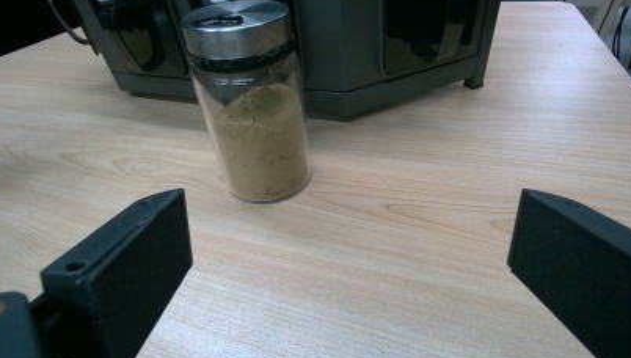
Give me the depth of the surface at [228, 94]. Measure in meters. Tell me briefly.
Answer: It's 0.132 m away.
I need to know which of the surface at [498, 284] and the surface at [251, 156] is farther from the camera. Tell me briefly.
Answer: The surface at [251, 156] is the more distant one.
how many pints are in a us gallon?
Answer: 8 pints
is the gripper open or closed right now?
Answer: it's open, with the two fingers spread wide apart.
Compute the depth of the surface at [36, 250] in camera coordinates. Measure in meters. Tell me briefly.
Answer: The camera is 0.147 m from the surface at [36, 250].
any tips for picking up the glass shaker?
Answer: grip it gently around the glass body and keep it upright so nothing spills.
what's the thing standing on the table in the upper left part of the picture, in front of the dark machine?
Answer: a glass jar of brown powder
